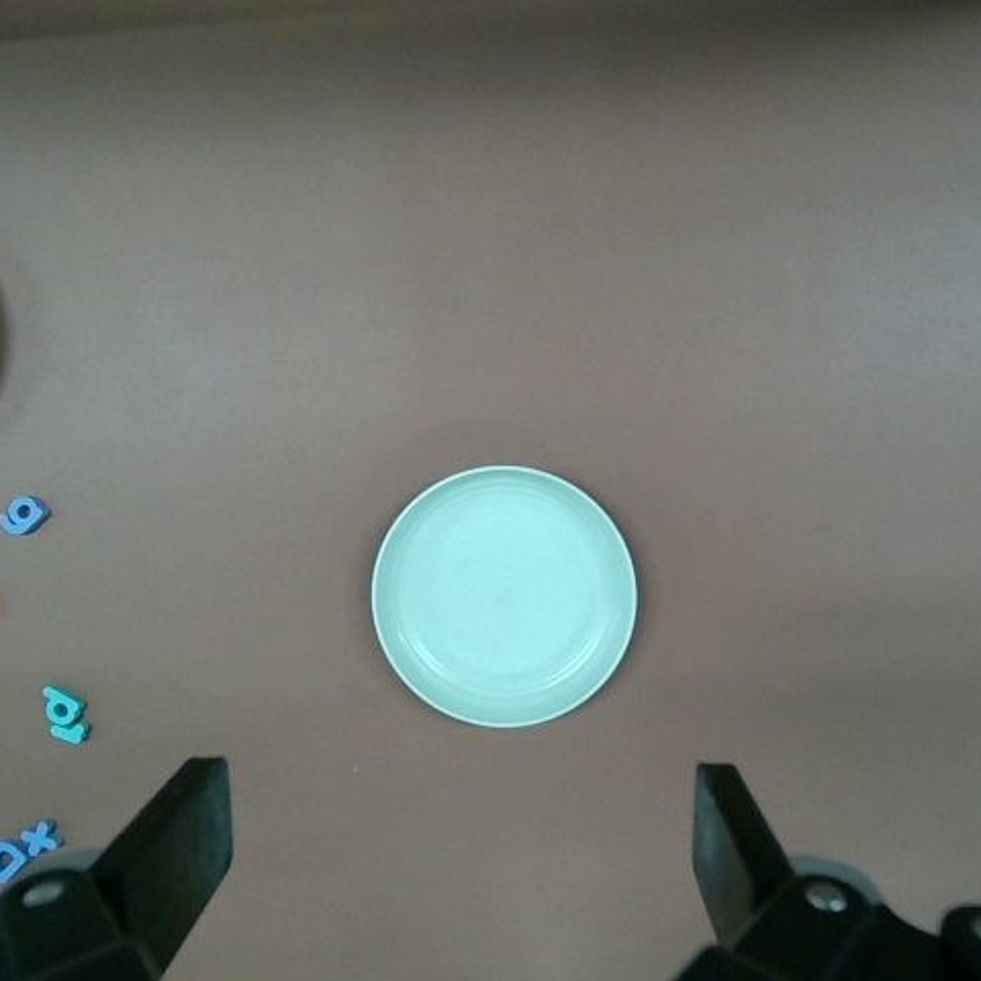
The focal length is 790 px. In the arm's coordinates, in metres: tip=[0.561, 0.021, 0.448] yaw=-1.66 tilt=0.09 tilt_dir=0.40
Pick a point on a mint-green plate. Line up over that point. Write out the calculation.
Mint-green plate: pixel (505, 573)
Going straight down, the gripper lands at: (526, 548)
Error right in the image: about -0.016 m
Error up in the image: about -0.019 m
Image right, in the arm's axes = (cos(yaw), sin(yaw)) = (cos(-1.66), sin(-1.66)) = (-0.089, -0.996)
Image up, in the arm's axes = (-sin(yaw), cos(yaw)) = (0.996, -0.089)
Move = error right * image right + error up * image up = -0.016 * (-0.089, -0.996) + (-0.019) * (0.996, -0.089) = (-0.018, 0.018) m
Target = tip + move = (0.561, 0.021) + (-0.018, 0.018) = (0.543, 0.039) m
Distance to move = sqrt((-0.018)^2 + 0.018^2) = 0.025 m
Already lined up (within 0.02 m)? 0.025 >= 0.02, so no
